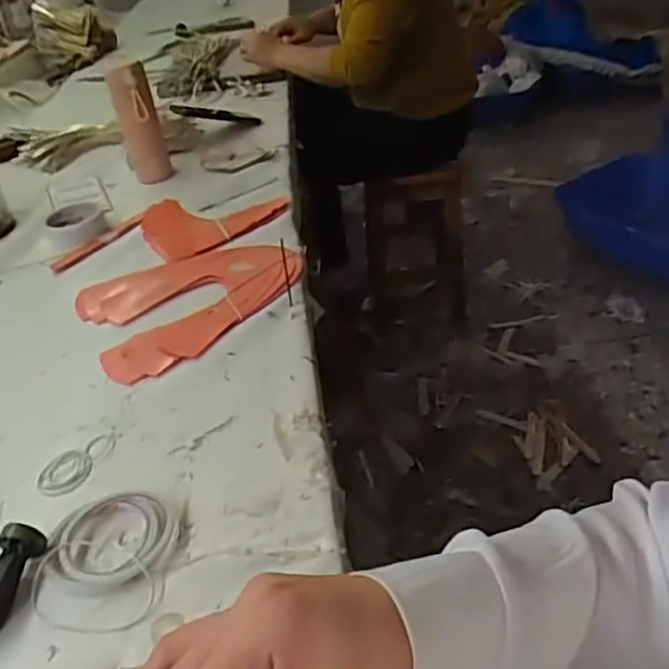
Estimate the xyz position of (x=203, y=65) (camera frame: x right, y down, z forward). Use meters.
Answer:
(-0.327, -0.672, 1.731)

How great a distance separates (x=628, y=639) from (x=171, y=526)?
0.360 meters

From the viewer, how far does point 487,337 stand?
1.851 meters

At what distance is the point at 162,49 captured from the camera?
229.2 cm

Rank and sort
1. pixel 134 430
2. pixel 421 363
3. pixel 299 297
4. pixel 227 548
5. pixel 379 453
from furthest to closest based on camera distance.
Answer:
pixel 421 363, pixel 379 453, pixel 299 297, pixel 134 430, pixel 227 548

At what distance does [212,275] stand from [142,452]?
0.303 m

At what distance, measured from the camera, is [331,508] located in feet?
1.861

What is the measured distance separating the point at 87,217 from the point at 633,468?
1.175m

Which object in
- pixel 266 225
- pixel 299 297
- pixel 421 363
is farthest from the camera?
pixel 421 363

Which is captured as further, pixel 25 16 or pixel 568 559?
pixel 25 16

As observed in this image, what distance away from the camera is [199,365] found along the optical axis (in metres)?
0.753

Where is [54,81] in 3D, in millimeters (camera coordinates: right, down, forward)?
(-876, -794, 2172)

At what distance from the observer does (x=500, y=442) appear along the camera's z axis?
1563mm

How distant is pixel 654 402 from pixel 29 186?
1.401m

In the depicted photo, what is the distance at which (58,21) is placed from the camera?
220.9cm

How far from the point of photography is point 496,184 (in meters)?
2.556

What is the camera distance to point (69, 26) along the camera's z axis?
2.223m

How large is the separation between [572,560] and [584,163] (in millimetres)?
2378

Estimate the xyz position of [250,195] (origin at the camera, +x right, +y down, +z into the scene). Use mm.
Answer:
(-134, -221, 1105)

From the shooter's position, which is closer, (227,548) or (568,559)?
(568,559)

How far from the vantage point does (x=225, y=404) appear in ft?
2.260

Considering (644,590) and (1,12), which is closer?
(644,590)

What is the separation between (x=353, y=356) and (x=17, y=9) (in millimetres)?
1725
